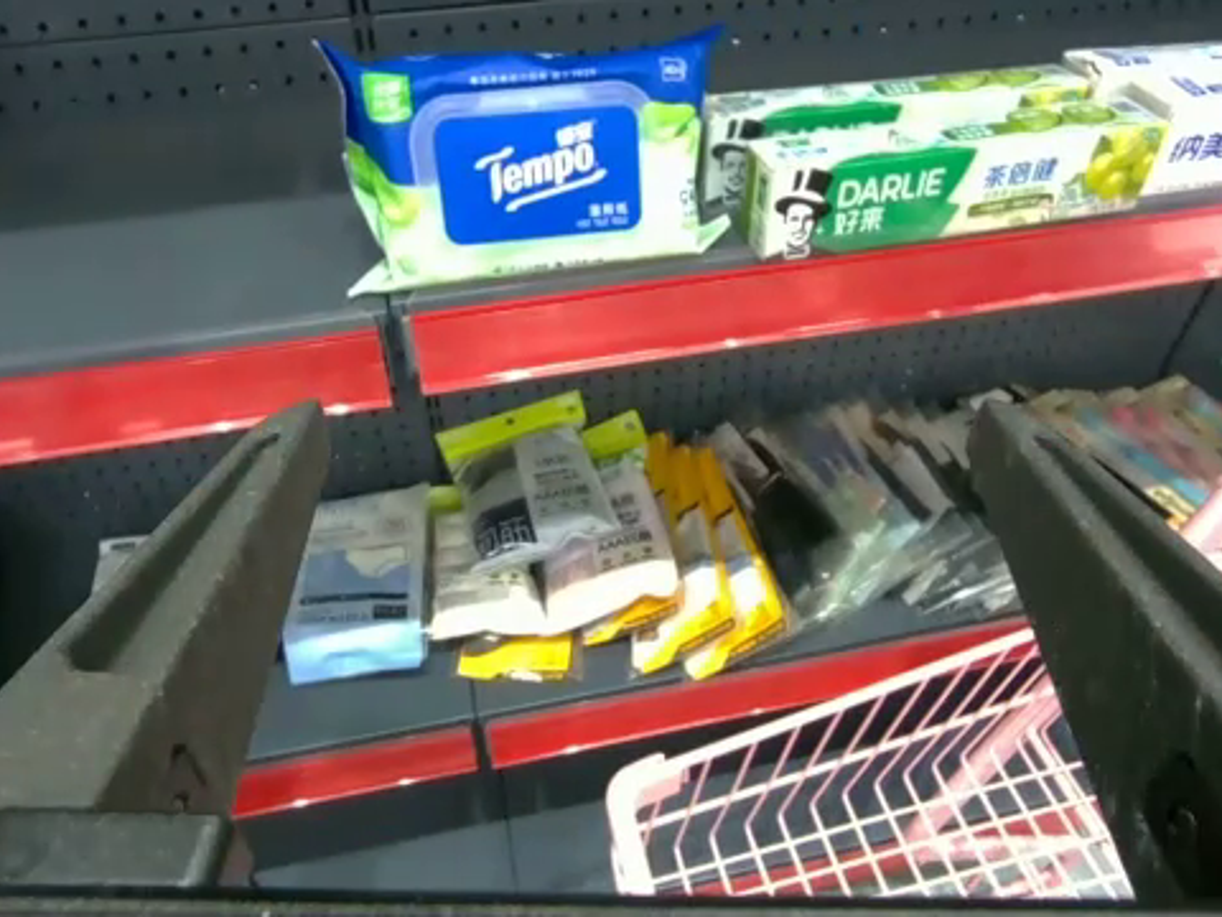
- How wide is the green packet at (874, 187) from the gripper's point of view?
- 0.055 m
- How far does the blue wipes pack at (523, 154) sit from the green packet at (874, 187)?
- 0.174 m
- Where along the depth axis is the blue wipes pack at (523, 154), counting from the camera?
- 0.390 m
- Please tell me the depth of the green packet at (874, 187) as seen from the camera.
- 0.414 m
